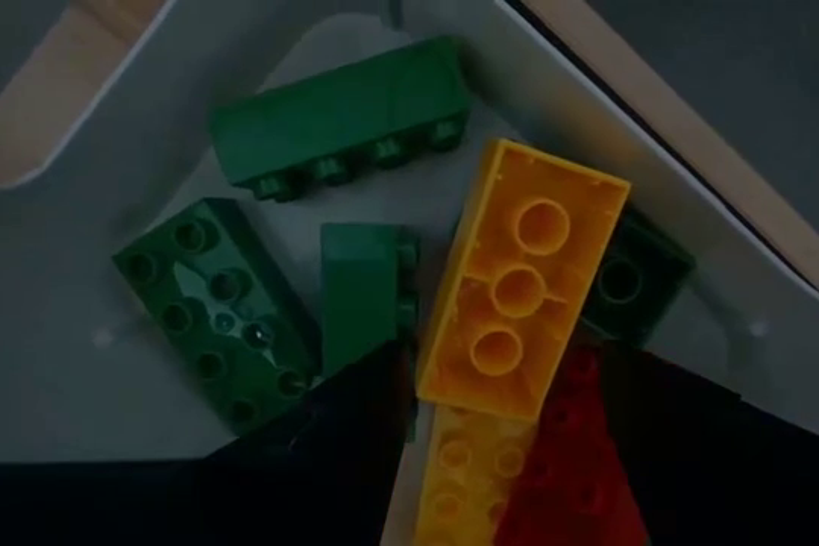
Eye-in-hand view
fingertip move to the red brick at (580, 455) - right 2 cm; down 4 cm; forward 1 cm
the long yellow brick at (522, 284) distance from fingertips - 2 cm
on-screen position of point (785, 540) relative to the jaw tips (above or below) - below
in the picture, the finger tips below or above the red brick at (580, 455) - above
